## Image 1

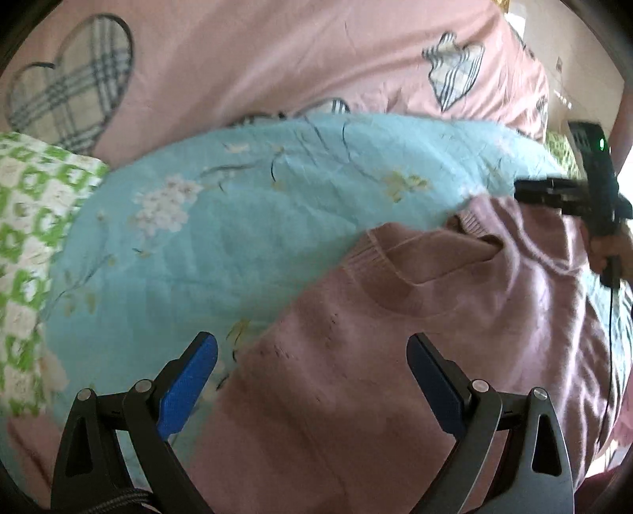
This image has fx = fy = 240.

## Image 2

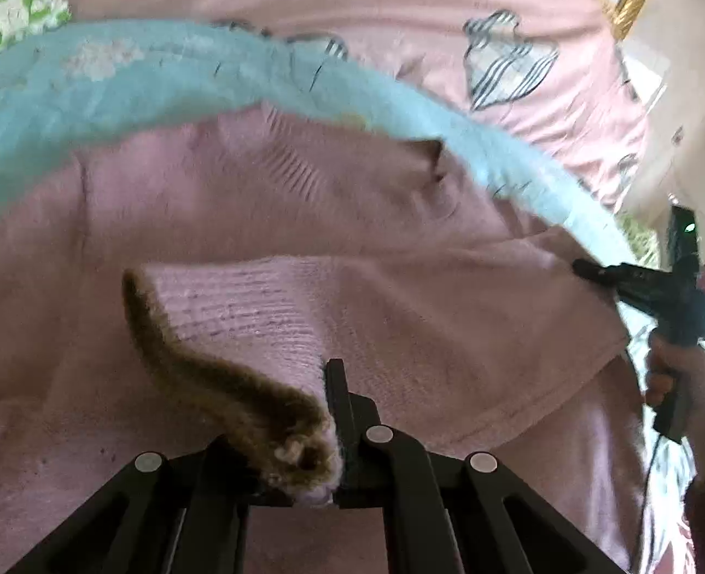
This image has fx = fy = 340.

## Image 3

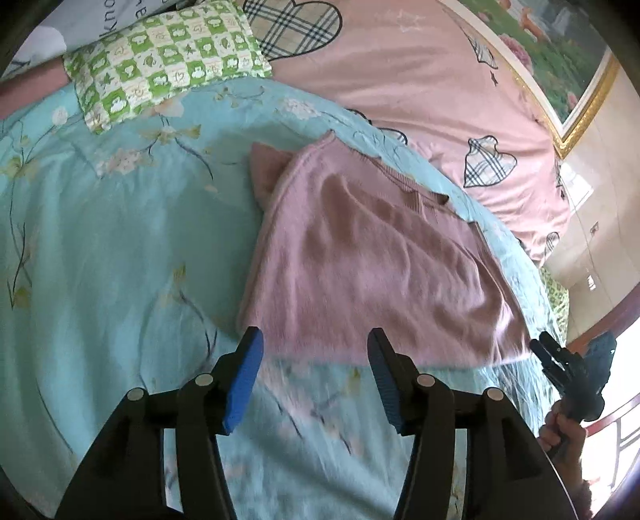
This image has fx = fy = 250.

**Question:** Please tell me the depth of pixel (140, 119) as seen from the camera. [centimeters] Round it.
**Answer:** 22 cm

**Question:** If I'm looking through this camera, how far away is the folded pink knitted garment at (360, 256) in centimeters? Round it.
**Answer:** 22 cm

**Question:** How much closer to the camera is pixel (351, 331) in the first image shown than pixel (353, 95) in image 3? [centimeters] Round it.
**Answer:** 26 cm

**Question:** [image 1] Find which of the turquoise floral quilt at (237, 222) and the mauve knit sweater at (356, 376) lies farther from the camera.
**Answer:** the turquoise floral quilt

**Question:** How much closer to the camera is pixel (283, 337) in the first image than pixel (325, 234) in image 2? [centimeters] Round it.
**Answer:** 4 cm

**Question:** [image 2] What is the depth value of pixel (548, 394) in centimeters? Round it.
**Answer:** 21 cm

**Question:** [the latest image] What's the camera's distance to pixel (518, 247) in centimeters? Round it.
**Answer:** 62 cm

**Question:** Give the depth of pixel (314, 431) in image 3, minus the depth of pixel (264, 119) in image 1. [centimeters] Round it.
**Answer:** -13 cm

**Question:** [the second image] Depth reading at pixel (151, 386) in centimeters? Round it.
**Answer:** 11 cm

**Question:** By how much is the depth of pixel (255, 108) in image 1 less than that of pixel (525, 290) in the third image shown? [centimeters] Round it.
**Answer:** 23 cm

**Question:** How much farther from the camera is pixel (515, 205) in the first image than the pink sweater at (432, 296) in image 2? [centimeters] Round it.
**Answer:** 5 cm

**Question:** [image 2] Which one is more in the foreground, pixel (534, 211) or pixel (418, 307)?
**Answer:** pixel (418, 307)

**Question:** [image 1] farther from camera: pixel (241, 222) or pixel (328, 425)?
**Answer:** pixel (241, 222)

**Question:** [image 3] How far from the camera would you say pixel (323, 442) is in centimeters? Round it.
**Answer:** 13 cm

